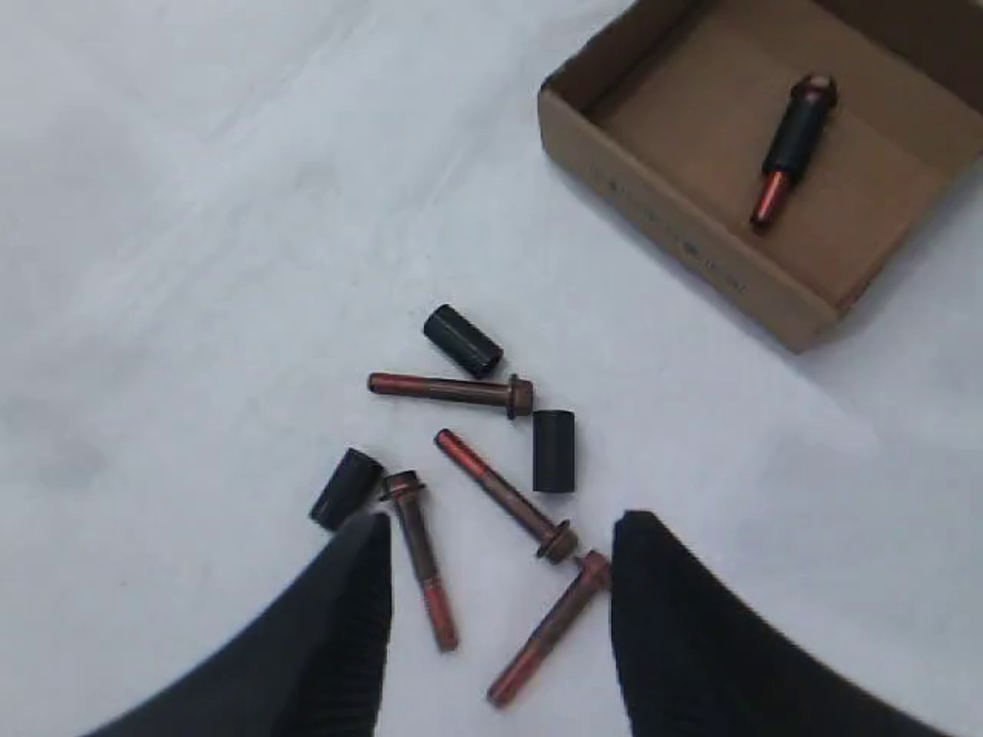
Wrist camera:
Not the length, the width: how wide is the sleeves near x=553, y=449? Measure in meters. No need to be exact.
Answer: 0.02 m
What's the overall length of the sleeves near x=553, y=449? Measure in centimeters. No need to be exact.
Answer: 3 cm
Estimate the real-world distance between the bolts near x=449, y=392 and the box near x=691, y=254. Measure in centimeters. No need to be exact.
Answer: 12 cm
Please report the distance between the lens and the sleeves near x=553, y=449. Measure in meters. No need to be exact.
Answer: 0.31 m
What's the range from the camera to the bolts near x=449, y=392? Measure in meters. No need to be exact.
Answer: 0.34 m
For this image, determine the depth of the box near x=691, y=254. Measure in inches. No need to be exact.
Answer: 13 in
